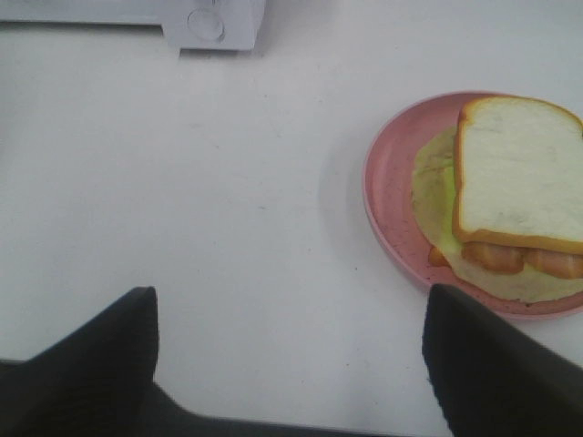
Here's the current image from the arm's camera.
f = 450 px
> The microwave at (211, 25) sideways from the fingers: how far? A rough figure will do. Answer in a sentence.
To line the gripper up with the microwave, it needs to move 7 centimeters to the left.
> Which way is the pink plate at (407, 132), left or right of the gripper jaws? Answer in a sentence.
The pink plate lies to the gripper's right.
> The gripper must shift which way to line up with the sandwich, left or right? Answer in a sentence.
The side of the gripper that the sandwich is on is the right.
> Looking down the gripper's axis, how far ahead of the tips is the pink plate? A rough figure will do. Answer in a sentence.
Projected onto the approach axis, the distance from the fingertips to the pink plate comes to 32 centimeters.
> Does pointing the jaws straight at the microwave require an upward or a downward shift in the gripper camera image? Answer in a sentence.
In the wrist camera image, pointing straight at the microwave requires the gripper to move up.
